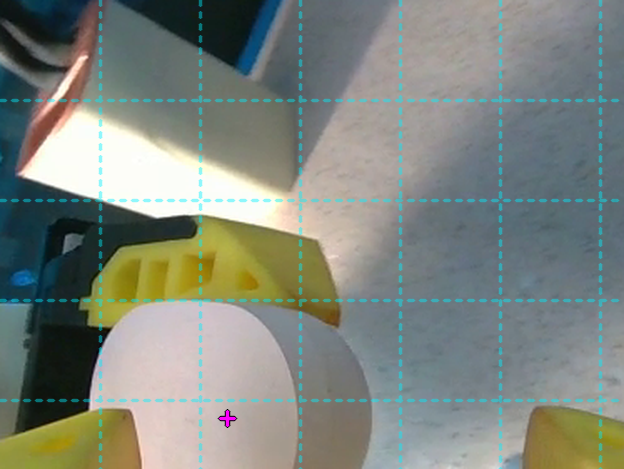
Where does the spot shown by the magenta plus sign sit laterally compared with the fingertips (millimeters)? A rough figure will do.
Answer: 17 millimeters left
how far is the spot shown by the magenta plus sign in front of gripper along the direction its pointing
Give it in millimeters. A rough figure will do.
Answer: 11 millimeters
